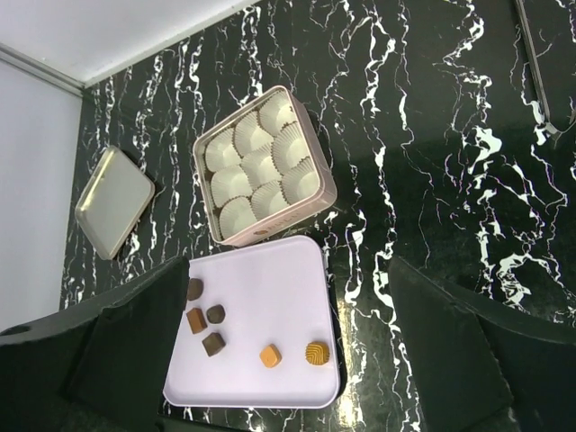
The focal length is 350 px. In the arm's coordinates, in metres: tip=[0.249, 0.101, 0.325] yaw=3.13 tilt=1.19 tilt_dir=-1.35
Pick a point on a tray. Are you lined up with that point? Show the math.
Tray: pixel (271, 288)
Going straight down, the gripper lands at: (423, 294)
Error right in the picture ≈ -0.206 m
Error up in the picture ≈ 0.014 m
Picture right, in the arm's axes = (cos(yaw), sin(yaw)) = (cos(3.13), sin(3.13)) = (-1.000, 0.012)
Picture up, in the arm's axes = (-sin(yaw), cos(yaw)) = (-0.012, -1.000)
Move = error right × picture right + error up × picture up = -0.206 × (-1.000, 0.012) + 0.014 × (-0.012, -1.000) = (0.206, -0.016) m
Target = tip + move = (0.249, 0.101) + (0.206, -0.016) = (0.455, 0.085) m
Length of the move = √(0.206² + (-0.016)²) = 0.207 m
Lined up (within 0.02 m)? 0.207 ≥ 0.02, so no
